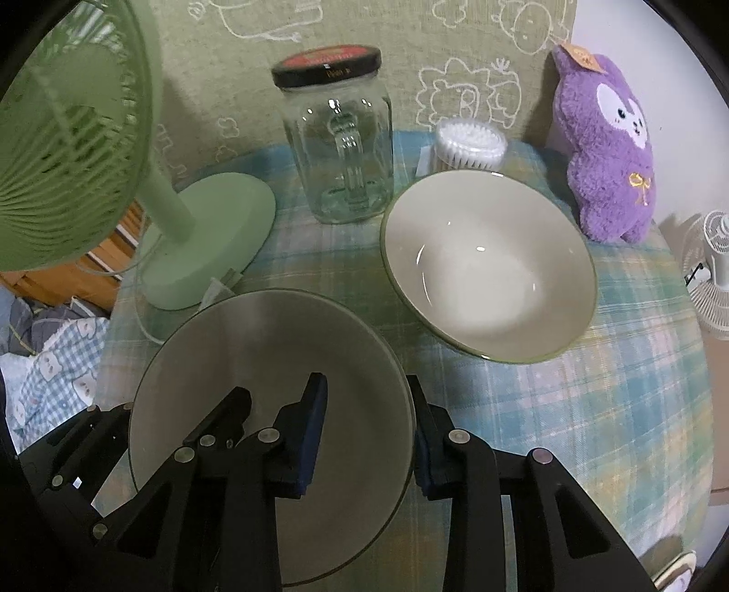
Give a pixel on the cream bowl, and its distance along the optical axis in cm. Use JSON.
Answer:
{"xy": [488, 269], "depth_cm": 17.2}

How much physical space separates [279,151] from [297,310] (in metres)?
0.256

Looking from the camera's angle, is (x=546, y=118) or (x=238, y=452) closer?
(x=238, y=452)

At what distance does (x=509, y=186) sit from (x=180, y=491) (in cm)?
21.6

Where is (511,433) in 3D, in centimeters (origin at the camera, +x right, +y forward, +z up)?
(9.6, 15.0, -7.8)

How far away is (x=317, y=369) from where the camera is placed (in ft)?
0.448

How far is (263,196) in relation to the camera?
24.5cm

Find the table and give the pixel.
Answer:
[615, 410]

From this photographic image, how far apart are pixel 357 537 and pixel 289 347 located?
0.094 m

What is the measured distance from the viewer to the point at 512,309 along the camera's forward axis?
16.6 cm

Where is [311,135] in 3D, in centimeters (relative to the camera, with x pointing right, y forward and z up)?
(-3.1, 14.7, 10.9)

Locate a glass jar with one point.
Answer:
[340, 150]

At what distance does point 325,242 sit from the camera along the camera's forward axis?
8.92 inches

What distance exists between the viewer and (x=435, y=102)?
236mm

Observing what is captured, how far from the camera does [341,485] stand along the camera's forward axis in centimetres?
11.3

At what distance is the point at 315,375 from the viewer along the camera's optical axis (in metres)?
0.114

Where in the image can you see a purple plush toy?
(606, 137)

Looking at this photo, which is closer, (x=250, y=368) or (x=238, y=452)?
(x=238, y=452)

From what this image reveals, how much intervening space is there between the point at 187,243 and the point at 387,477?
24.7 centimetres

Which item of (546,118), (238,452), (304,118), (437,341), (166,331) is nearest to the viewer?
(238,452)

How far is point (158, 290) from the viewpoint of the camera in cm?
21.1
